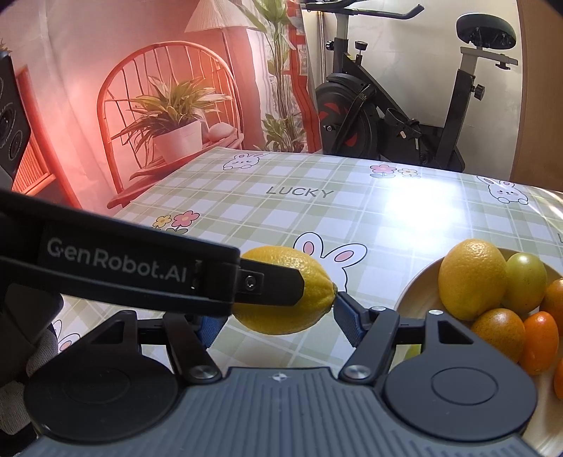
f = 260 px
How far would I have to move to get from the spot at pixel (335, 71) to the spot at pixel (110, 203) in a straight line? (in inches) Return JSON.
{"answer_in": 41.2}
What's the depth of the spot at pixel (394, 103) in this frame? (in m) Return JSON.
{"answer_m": 0.869}
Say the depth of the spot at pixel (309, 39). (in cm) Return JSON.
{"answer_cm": 109.6}
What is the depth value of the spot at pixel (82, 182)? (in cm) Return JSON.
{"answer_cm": 48.5}
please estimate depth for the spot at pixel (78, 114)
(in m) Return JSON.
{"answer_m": 0.420}
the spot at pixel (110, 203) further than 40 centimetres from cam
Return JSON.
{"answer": true}
